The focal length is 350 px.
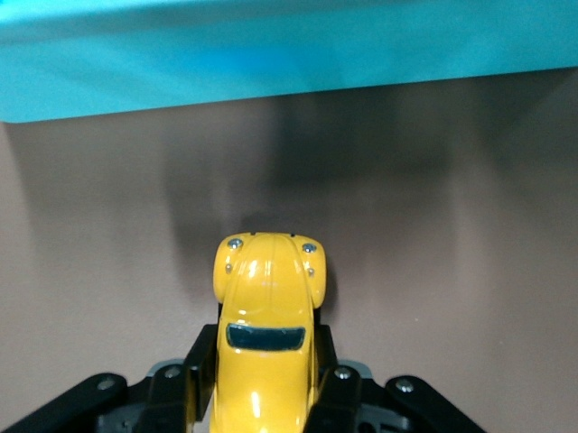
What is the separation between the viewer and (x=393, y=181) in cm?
16.9

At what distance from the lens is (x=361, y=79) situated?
0.155 meters

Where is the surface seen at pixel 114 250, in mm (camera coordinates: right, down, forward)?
(-87, 16, 172)

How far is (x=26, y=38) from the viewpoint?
0.326 ft

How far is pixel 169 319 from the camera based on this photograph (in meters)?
0.173

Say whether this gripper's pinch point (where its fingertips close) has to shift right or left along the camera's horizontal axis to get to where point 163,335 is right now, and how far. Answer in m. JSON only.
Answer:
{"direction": "left", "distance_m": 0.053}

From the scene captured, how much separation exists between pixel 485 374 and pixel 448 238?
0.233 feet

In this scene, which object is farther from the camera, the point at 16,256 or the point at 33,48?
the point at 16,256

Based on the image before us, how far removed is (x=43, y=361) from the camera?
0.174 metres

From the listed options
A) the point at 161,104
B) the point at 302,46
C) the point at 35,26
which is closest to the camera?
the point at 35,26

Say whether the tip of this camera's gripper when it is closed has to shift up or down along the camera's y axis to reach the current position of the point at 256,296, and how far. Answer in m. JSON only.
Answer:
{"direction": "up", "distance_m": 0.028}

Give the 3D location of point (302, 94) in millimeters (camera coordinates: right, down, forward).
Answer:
(5, -59, 167)

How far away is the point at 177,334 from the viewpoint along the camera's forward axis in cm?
17.3

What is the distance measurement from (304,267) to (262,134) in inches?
2.64

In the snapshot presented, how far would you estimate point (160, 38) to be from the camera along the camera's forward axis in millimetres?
107

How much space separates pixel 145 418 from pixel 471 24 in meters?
0.157

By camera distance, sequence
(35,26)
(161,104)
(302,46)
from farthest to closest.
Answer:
(161,104) > (302,46) > (35,26)

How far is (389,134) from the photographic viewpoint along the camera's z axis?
0.168 m

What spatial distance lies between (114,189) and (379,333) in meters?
0.148

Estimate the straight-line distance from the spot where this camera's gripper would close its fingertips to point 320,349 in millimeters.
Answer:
37

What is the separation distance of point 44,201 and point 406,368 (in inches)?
7.78

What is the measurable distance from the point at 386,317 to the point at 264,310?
67mm

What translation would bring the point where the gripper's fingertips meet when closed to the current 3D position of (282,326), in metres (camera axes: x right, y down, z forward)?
(0.007, -0.017, -0.026)

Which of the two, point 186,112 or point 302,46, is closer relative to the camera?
point 302,46

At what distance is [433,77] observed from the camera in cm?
16.0

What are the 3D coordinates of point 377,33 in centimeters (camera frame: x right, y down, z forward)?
(2.9, -6.3, 11.8)
